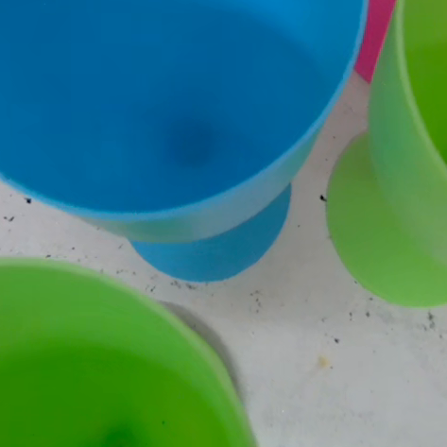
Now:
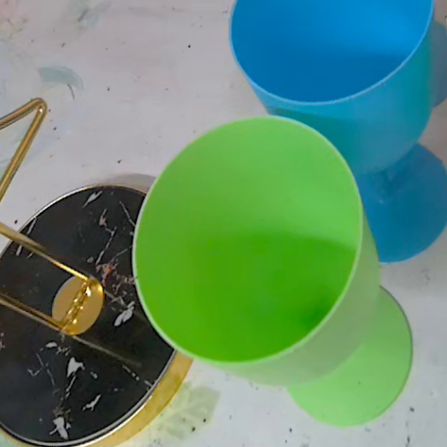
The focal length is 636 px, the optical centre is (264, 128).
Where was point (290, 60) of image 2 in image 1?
[57, 27]
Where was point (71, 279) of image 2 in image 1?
out of view
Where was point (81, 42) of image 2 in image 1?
out of view
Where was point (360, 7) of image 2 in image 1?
out of view
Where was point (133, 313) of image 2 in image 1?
out of view
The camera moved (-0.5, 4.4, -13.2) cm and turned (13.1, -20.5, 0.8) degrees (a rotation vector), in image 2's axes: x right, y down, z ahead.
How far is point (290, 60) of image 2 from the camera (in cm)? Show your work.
In image 1: (57, 27)
Lens distortion: small, but non-square pixels can throw off triangulation
Estimated depth ~ 29.6 cm
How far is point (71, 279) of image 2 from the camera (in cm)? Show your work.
In image 1: out of view, so can't triangulate
Estimated depth ~ 40.4 cm
